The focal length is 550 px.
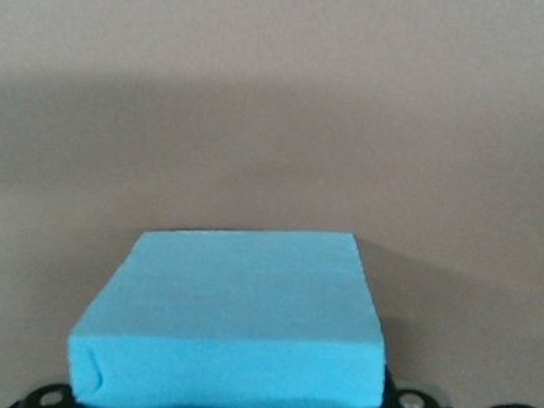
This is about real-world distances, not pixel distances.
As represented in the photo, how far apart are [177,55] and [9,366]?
12.4 cm

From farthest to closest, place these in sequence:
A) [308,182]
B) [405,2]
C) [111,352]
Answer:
[308,182] > [405,2] > [111,352]

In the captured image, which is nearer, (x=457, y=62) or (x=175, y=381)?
(x=175, y=381)

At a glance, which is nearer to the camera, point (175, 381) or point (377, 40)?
point (175, 381)

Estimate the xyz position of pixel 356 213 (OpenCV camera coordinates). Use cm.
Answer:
(2.4, 0.2, 15.3)

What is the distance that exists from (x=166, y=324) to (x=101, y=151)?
6.7 centimetres

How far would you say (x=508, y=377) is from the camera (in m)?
0.164

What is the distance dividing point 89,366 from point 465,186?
0.101 metres

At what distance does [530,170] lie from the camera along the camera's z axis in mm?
141

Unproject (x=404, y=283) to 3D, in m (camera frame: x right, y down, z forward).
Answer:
(0.038, 0.022, 0.158)

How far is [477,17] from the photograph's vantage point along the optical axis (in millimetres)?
129

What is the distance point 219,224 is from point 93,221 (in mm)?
39

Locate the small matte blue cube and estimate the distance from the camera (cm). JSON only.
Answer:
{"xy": [231, 321], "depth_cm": 11.3}

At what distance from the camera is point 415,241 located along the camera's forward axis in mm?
153

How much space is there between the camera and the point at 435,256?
0.504 ft

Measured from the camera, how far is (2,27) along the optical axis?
149 millimetres

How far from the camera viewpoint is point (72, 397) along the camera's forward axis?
11.9 cm

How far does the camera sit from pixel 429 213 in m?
0.149
